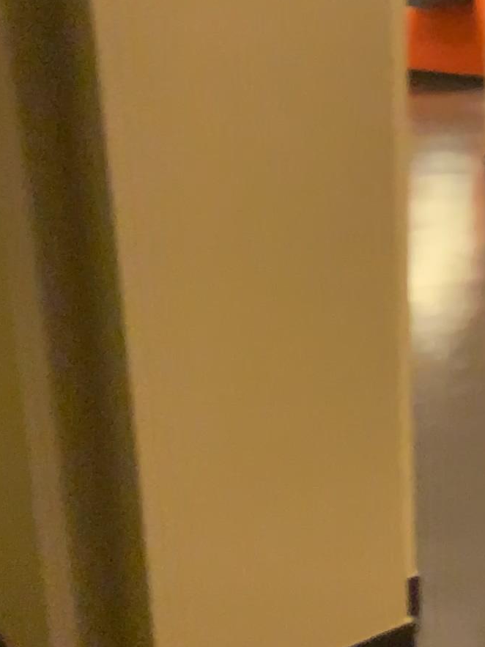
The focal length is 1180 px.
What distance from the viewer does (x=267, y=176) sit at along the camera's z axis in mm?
1959

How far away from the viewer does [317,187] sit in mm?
2012

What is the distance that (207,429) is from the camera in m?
2.01

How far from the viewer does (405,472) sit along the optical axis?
228 centimetres

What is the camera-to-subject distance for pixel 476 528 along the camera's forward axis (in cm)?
291

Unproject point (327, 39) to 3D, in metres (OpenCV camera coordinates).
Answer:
(0.14, -0.47, 1.96)

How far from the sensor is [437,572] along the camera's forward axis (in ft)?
8.90

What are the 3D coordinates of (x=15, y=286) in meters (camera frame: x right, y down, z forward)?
(-0.37, -0.06, 1.92)

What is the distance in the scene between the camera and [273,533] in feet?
7.00

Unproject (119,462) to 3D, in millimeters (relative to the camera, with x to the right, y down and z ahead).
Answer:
(-201, 227, 1944)

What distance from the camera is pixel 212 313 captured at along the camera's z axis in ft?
6.44

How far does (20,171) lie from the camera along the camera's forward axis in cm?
187
